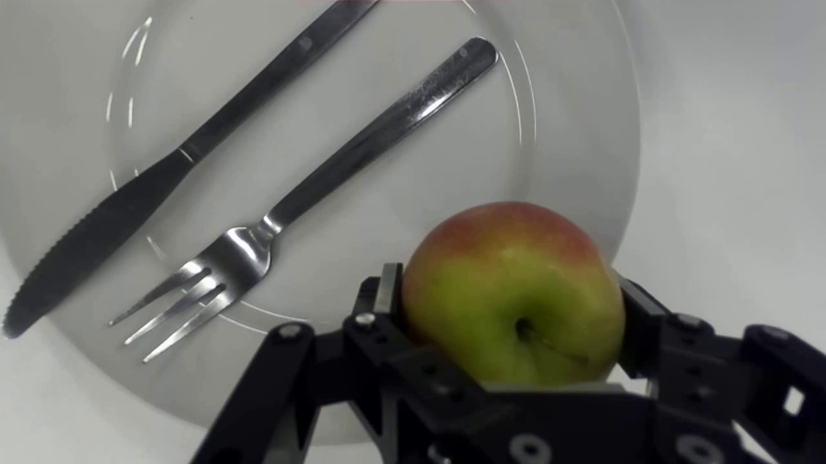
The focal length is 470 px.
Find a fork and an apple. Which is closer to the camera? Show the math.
Fork: at (361, 151), depth ≈ 21.0 cm
Apple: at (510, 289), depth ≈ 12.5 cm
Depths: 12.5 < 21.0
Answer: apple
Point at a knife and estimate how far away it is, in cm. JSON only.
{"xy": [219, 125], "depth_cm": 20.4}
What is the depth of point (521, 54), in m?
0.216
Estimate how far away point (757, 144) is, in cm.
22.6
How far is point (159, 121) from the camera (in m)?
0.206
